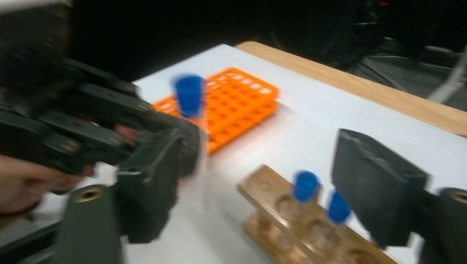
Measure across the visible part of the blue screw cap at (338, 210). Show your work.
Actual span: about 1.3 cm
Edge pixels: (331, 202), (346, 218)
Span in pixels = sqrt((346 - 331)^2 + (218 - 202)^2) = 22 px
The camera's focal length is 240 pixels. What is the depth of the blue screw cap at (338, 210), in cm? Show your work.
Distance = focal length * actual span / span in pixels = 240 * 1.3 / 22 = 14.2 cm
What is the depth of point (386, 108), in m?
0.392
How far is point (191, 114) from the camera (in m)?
0.125
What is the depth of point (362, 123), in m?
0.371
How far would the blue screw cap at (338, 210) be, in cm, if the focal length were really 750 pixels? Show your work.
Distance = focal length * actual span / span in pixels = 750 * 1.3 / 22 = 44.3 cm
